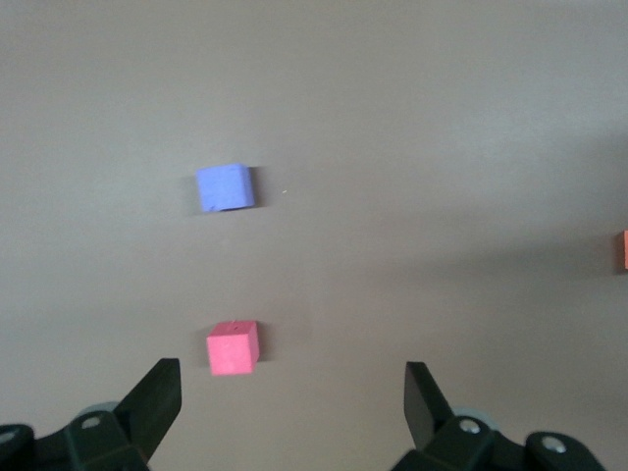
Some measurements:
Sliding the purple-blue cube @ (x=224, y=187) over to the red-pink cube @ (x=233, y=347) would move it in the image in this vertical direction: down.
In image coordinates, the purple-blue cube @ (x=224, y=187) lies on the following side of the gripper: left.
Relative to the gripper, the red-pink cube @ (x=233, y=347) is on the left.
